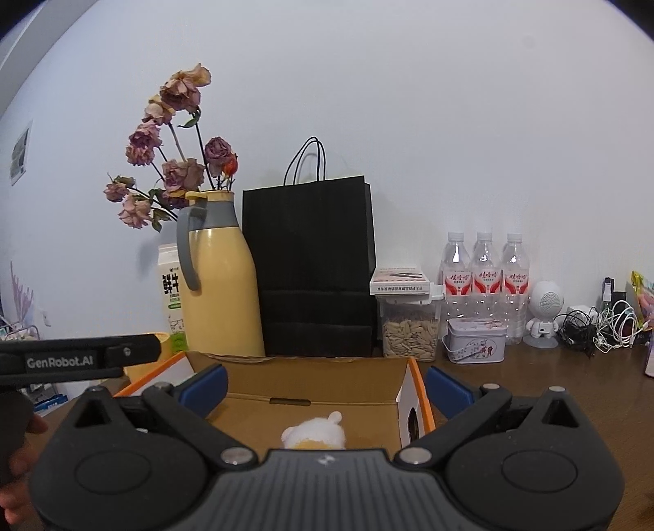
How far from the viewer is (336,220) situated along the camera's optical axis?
51.7cm

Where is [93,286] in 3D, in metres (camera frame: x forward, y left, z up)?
(0.885, 0.867, 0.033)

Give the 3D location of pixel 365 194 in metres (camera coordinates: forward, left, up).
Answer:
(0.486, -0.064, 0.167)

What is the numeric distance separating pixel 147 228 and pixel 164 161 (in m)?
0.202

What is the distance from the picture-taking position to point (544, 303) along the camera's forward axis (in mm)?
490

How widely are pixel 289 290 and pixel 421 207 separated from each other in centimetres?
31.2

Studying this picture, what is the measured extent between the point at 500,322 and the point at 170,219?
68.7cm

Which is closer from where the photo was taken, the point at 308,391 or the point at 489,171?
the point at 308,391

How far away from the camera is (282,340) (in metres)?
0.584

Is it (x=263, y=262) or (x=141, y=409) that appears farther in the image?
(x=263, y=262)

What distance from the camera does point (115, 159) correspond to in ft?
2.471

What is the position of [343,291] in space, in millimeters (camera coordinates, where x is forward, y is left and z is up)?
(535, -28, 7)

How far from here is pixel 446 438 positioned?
0.206 feet

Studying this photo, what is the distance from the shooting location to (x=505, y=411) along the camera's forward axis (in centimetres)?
7.7

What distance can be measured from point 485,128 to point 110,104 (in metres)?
1.188

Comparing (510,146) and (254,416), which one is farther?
(510,146)

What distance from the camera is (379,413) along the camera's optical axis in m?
0.362

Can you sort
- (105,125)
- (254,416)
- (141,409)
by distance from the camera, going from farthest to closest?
(105,125) > (254,416) > (141,409)

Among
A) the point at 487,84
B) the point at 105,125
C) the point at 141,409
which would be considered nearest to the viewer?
the point at 141,409

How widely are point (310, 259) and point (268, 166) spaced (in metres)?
0.268

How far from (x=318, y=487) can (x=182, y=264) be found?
1.383 feet

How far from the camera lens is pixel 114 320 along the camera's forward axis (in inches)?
34.66

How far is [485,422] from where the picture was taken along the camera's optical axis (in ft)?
0.224
